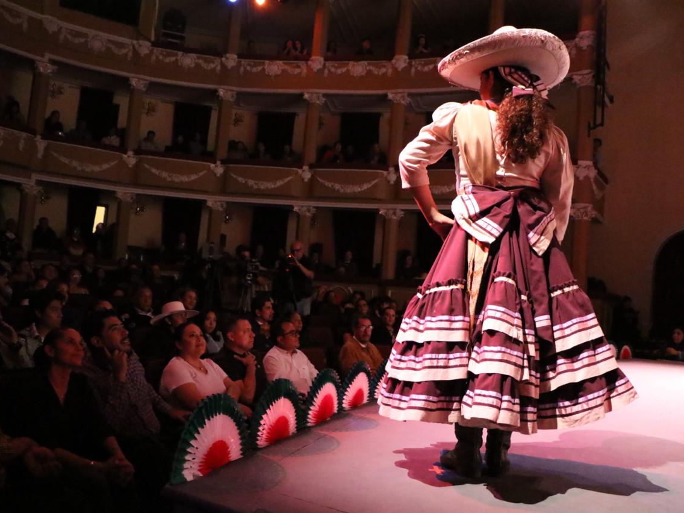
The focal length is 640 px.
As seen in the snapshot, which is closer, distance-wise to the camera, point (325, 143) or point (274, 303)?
point (274, 303)

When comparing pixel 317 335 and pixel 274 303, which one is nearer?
pixel 317 335

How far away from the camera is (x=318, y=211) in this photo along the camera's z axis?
15.3m

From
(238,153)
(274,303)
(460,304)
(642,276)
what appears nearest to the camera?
(460,304)

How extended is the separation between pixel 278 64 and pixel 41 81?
4.94 meters

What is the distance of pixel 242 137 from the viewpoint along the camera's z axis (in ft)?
52.3

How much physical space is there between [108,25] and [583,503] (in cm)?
1457

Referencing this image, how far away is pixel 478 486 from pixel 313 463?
2.02ft

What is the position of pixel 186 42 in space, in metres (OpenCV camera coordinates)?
(-3.83, -5.29, 15.88)

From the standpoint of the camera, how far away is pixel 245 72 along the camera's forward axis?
14618 millimetres

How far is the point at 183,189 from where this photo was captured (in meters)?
14.2

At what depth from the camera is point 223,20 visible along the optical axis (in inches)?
622

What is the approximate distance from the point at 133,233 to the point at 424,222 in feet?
22.1

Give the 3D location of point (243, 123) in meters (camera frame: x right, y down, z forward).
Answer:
(-2.44, -3.31, 15.93)

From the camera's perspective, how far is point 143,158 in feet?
46.4

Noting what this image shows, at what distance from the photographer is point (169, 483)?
81.6 inches

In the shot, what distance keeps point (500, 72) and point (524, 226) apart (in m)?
0.58

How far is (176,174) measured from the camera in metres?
14.2

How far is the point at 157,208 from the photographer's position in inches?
605

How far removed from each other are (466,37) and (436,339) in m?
14.4

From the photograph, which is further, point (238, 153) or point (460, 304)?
point (238, 153)

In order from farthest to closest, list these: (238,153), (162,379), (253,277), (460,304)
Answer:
(238,153) → (253,277) → (162,379) → (460,304)

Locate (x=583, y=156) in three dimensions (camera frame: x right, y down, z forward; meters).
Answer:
(4.47, -1.85, 11.74)
